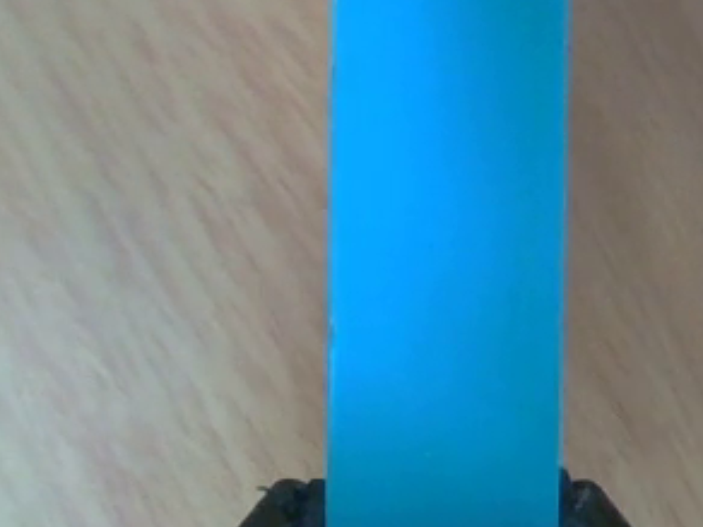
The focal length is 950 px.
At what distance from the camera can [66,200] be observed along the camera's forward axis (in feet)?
0.447

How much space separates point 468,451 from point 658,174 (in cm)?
7.4

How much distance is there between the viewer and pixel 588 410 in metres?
0.139

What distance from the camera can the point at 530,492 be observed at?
0.260 ft

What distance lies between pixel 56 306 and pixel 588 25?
8.7 cm

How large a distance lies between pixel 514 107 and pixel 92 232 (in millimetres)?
77

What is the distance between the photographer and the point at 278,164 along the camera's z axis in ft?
0.449

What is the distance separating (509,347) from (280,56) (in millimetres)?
72

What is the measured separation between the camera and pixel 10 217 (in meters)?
0.136

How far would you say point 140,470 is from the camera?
0.138 meters

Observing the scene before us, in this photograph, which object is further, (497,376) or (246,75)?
(246,75)

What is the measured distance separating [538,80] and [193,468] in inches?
3.30

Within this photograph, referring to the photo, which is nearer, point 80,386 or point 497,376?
point 497,376

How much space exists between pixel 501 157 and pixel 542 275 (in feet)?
0.034

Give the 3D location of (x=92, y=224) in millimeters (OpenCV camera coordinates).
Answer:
(-36, -6, 137)

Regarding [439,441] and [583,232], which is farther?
[583,232]

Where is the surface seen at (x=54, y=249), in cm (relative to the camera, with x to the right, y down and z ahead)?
(-4.2, -0.2, 13.7)

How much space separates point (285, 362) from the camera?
138mm

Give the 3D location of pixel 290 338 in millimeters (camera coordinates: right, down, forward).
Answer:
(-9, 11, 138)

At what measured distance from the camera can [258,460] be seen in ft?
0.454

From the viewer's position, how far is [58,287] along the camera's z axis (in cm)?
13.7
